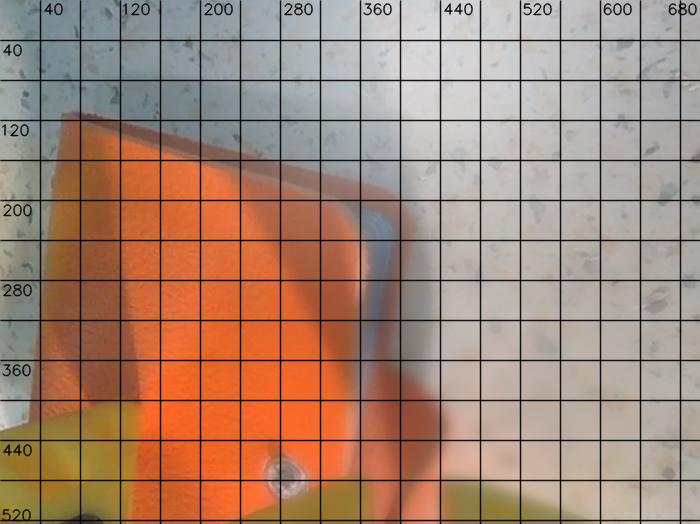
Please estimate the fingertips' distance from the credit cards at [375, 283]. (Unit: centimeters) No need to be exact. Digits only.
3
